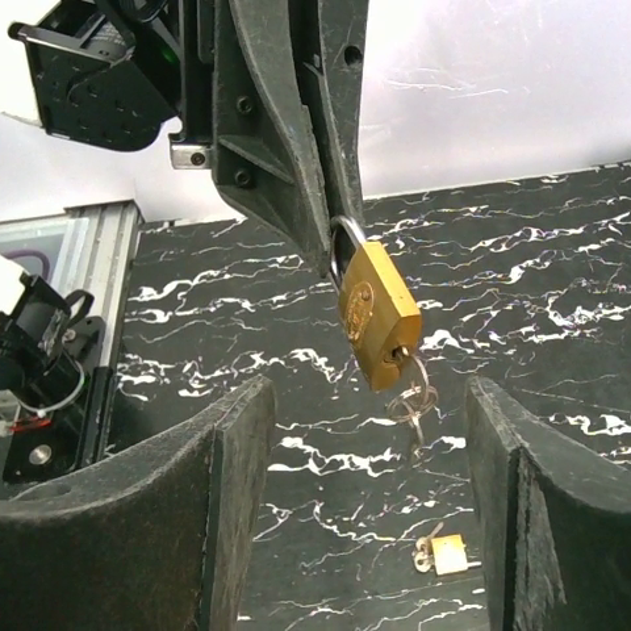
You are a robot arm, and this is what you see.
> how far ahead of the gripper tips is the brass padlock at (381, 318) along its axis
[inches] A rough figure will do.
1 inch
